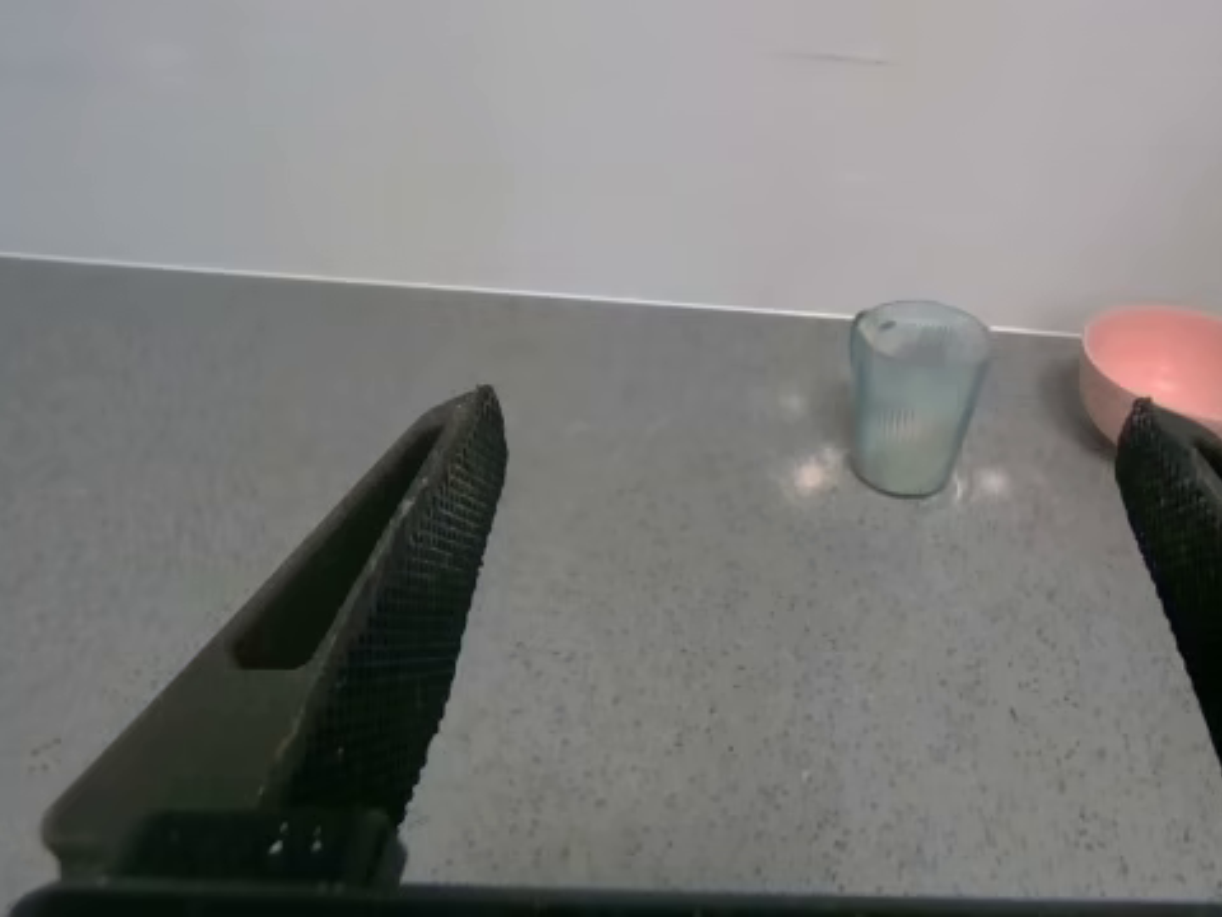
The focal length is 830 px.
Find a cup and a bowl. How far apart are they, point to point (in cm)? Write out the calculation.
Cup: pixel (915, 398), depth ≈ 51.3 cm
Bowl: pixel (1192, 378), depth ≈ 60.9 cm
Difference across the image ≈ 22.9 cm
Depth difference = 60.9 − 51.3 = 9.6 cm
Straight-line distance = √(difference across the image² + depth difference²) = √(22.9² + 9.6²) = 24.8 cm
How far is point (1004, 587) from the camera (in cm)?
49.3
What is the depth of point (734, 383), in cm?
66.1
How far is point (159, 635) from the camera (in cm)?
45.0
